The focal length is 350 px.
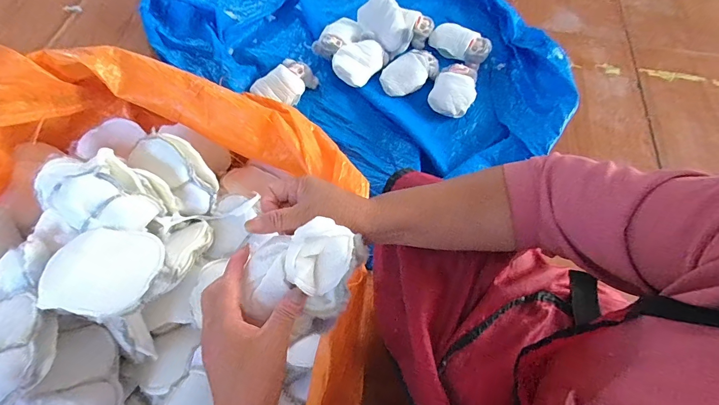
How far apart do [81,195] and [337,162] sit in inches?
17.19

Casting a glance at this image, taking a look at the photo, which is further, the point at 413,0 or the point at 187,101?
the point at 413,0

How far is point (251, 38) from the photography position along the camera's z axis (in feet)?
3.540

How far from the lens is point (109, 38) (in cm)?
102.3

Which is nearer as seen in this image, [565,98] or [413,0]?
[565,98]

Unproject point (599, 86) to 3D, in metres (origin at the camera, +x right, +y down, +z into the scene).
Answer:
(0.706, -0.340, 1.044)

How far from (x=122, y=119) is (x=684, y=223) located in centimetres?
97.1

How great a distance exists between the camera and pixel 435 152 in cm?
90.6

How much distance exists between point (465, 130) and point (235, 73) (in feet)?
2.158

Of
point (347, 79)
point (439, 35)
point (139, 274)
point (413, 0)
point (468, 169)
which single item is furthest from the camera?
point (413, 0)

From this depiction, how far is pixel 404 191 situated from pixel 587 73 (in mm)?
1002

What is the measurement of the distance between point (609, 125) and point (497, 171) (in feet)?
2.702

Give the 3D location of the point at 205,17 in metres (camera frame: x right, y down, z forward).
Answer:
(-0.469, -0.561, 1.075)

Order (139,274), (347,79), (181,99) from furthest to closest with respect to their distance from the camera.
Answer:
(347,79) > (181,99) > (139,274)

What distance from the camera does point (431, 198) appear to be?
0.380 meters

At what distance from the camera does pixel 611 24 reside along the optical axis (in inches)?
47.94

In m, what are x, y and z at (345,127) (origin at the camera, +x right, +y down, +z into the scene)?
(-0.038, -0.204, 0.964)

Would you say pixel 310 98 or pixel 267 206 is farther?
pixel 310 98

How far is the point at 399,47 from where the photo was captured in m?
1.035

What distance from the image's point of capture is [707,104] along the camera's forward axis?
3.410 feet

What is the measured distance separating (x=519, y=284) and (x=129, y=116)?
2.848 ft

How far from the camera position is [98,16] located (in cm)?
108.8

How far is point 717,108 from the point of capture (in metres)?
1.031
